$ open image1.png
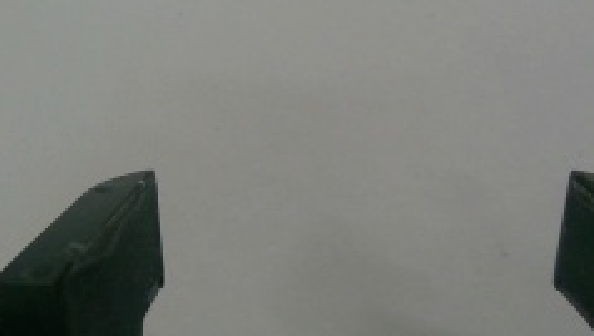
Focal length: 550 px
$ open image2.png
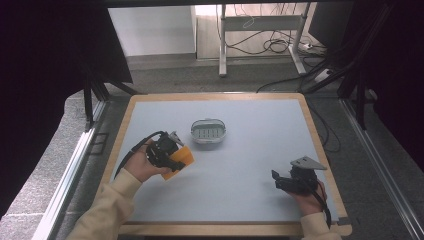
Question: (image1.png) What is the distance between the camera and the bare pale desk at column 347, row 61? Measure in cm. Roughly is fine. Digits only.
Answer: 19

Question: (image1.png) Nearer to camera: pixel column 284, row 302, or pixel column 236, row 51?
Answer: pixel column 284, row 302

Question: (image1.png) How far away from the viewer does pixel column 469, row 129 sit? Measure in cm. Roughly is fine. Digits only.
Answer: 17

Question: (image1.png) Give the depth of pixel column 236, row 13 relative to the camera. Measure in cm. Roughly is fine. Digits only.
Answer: 20

